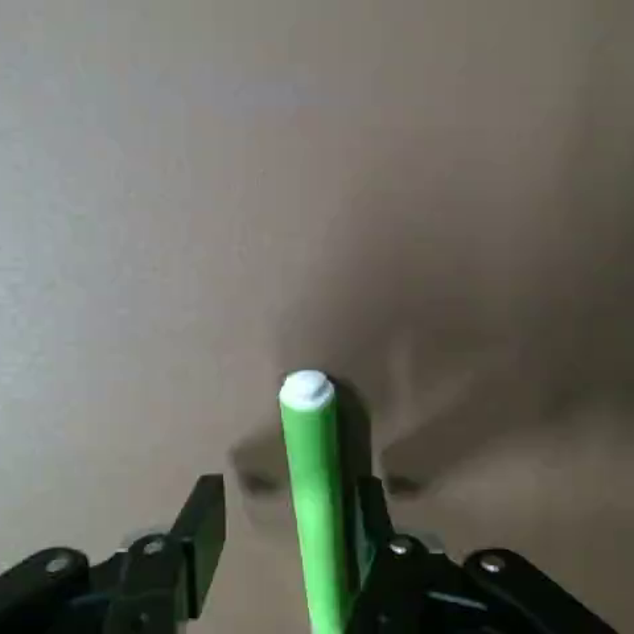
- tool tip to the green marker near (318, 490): 1 cm
